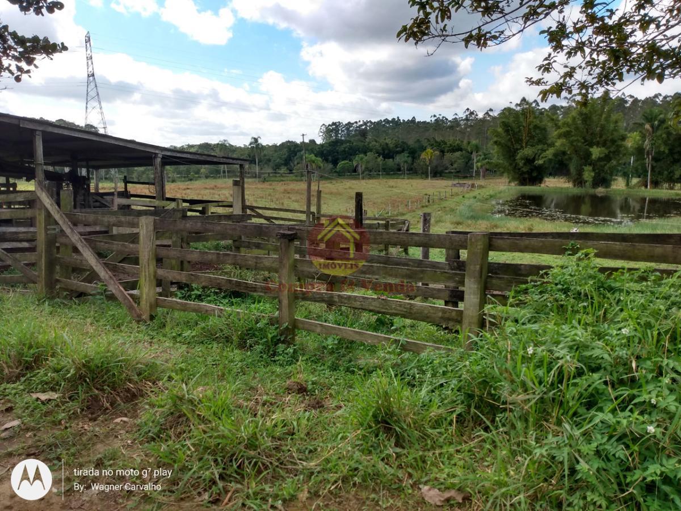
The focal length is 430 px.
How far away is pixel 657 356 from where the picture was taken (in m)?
2.38

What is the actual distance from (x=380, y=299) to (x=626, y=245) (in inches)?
77.6

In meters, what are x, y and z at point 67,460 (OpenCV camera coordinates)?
(-1.64, 1.23, 2.61)

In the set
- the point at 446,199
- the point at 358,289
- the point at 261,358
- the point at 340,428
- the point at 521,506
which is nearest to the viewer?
the point at 521,506

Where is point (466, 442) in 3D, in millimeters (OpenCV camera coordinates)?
(752, 1110, 2582)

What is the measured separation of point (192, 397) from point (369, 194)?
40424mm

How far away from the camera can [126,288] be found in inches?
263

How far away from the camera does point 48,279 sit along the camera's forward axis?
20.4 ft

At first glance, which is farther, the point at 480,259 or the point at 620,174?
the point at 620,174

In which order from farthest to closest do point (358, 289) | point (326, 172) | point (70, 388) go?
point (326, 172) > point (358, 289) > point (70, 388)

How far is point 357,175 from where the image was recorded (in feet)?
212

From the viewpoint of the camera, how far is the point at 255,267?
181 inches

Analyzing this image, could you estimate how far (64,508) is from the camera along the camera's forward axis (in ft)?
7.55

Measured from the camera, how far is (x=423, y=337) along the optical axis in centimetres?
465

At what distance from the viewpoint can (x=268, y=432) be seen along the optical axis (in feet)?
8.70

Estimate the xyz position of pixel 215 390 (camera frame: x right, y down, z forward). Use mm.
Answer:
(-900, 970, 3119)

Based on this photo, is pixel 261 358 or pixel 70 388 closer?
pixel 70 388

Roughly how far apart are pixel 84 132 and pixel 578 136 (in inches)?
2183

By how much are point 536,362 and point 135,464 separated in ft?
8.05

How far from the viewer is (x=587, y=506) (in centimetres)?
200

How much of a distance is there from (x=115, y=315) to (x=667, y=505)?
543 cm

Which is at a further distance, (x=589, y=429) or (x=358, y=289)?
(x=358, y=289)

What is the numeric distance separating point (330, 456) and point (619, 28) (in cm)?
468
